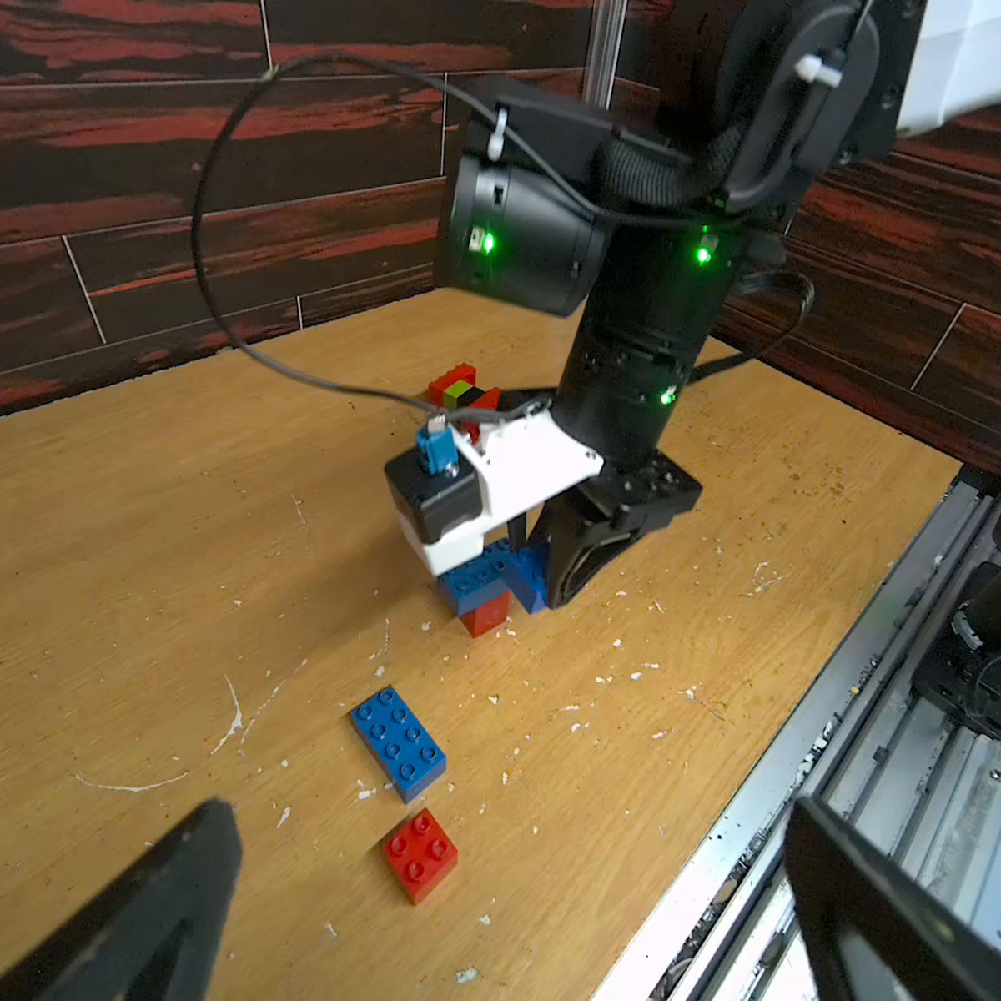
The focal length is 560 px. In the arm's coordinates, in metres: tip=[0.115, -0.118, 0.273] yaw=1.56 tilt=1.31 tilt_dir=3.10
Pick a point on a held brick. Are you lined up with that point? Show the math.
Held brick: pixel (528, 570)
Where the gripper would land, going straight down: below the image
Gap right in the image ≈ 0.032 m
Gap up in the image ≈ 0.189 m
Image right, in the arm's axes = (cos(yaw), sin(yaw)) = (cos(1.56), sin(1.56)) = (0.011, 1.000)
Image up, in the arm's axes = (-sin(yaw), cos(yaw)) = (-1.000, 0.011)
Move = gap right * image right + gap up * image up = 0.032 * (0.011, 1.000) + 0.189 * (-1.000, 0.011) = (-0.189, 0.034) m
Target = tip + move = (0.115, -0.118) + (-0.189, 0.034) = (-0.074, -0.084) m
Length of the move = sqrt((-0.189)^2 + 0.034^2) = 0.192 m
Lined up (within 0.02 m)? 0.192 >= 0.02, so no
